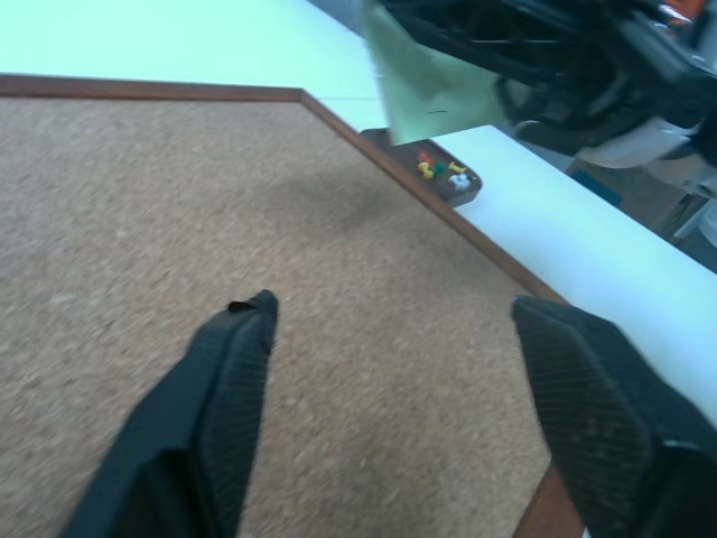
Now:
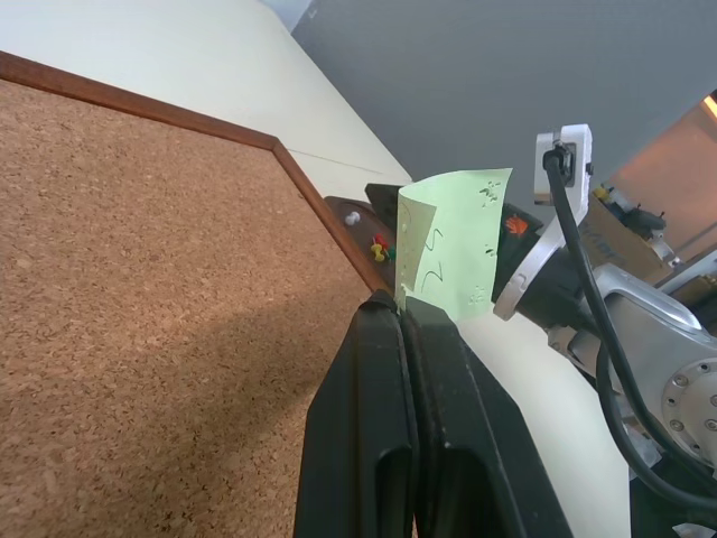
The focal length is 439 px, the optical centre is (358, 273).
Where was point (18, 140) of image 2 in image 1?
[86, 144]
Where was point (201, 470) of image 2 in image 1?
[301, 364]
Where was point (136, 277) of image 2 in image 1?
[208, 229]
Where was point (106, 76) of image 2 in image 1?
[138, 77]
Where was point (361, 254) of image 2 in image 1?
[408, 175]
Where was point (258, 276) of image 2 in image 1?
[313, 210]
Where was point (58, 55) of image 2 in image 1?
[95, 70]
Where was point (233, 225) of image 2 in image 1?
[280, 173]
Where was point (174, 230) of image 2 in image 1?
[230, 187]
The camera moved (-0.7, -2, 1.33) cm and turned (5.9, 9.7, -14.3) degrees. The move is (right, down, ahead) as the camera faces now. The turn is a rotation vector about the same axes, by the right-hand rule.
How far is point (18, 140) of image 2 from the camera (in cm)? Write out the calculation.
Same point in image 1: (86, 144)
Lens distortion: too large to triangulate
Estimated depth ≈ 15.7 cm
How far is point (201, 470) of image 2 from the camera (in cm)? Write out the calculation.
Same point in image 1: (301, 364)
Lens distortion: small
Without the rotation = (301, 364) rotated by (-5.9, -9.7, 14.3) degrees = (193, 389)
Parallax in y = 389 - 470 = -81 px
Pixels from centre = 389 - 273 = 116 px
Depth = (focal length × move down - pixels from centre × move ahead) / parallax = (439 × (-2) - 116 × 1.33) / (-81) = (-878 - 154.28) / (-81) = -1032.28 / (-81) = 12.7 cm
